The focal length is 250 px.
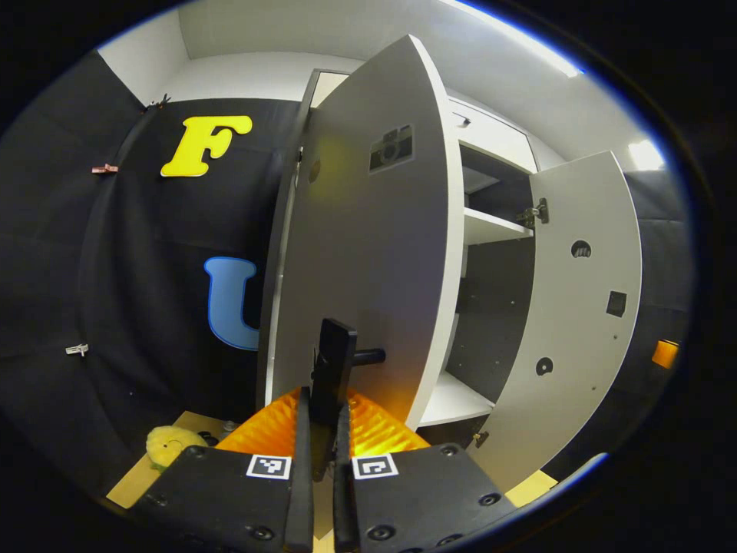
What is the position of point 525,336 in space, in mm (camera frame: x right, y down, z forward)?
(184, 74, 233)

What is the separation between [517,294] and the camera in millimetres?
263

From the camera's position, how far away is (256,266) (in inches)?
13.51

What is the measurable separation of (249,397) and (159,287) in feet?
0.85

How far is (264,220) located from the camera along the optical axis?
1.140 feet

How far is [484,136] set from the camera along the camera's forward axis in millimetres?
211

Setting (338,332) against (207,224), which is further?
(207,224)

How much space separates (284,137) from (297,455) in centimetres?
48.4

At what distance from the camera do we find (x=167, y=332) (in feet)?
0.93

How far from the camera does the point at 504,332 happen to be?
0.27 metres

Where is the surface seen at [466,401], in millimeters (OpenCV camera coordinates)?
(133, 174, 258)

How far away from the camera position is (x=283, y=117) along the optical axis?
1.192ft

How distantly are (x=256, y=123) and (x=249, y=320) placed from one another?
41.1 centimetres

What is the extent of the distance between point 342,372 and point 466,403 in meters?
0.23

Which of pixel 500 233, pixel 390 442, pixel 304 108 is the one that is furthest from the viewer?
pixel 500 233

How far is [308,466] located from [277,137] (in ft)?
1.61

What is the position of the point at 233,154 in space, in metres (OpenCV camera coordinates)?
(-0.217, -0.242, 0.325)

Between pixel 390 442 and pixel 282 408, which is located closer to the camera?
pixel 390 442

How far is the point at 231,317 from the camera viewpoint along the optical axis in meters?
0.33

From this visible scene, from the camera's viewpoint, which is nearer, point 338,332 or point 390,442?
point 390,442

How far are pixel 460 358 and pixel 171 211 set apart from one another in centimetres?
52.9

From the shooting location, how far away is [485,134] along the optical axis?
0.696ft

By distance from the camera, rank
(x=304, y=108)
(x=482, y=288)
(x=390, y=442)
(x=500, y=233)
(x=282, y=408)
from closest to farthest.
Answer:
(x=390, y=442), (x=282, y=408), (x=304, y=108), (x=500, y=233), (x=482, y=288)
